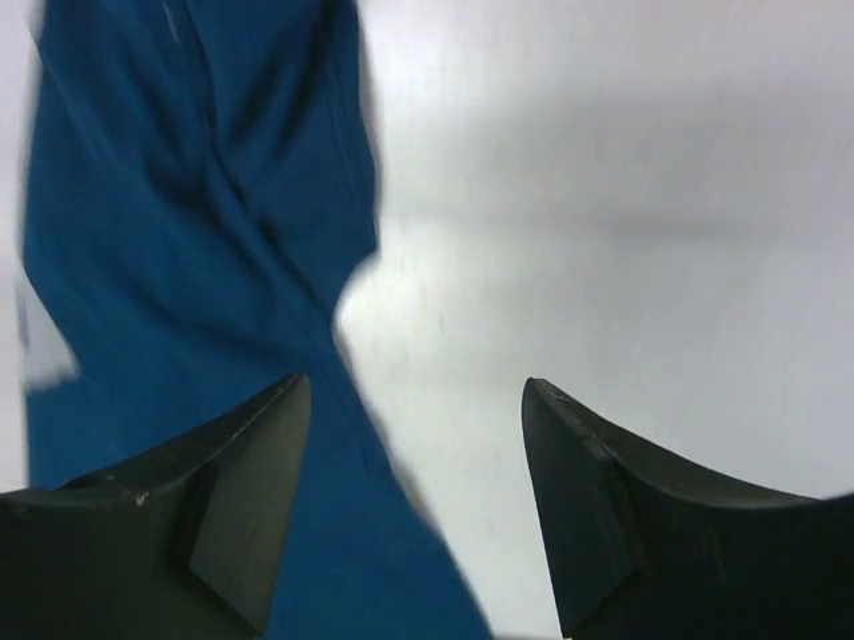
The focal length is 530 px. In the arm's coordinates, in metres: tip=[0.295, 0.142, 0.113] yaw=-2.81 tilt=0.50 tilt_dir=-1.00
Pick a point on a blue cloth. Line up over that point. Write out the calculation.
Blue cloth: at (200, 219)
Where the gripper would land: (447, 269)
Gap right in the image ≈ -0.119 m
Gap up in the image ≈ 0.023 m
Image right, in the arm's axes = (cos(yaw), sin(yaw)) = (cos(-2.81), sin(-2.81)) = (-0.946, -0.326)
Image up, in the arm's axes = (-sin(yaw), cos(yaw)) = (0.326, -0.946)
Move = gap right × image right + gap up × image up = -0.119 × (-0.946, -0.326) + 0.023 × (0.326, -0.946) = (0.120, 0.017) m
New position = tip + move = (0.295, 0.142) + (0.120, 0.017) = (0.415, 0.159) m
Distance to move = √(0.120² + 0.017²) = 0.121 m
Lined up before moving (within 0.02 m)? 0.121 ≥ 0.02, so no
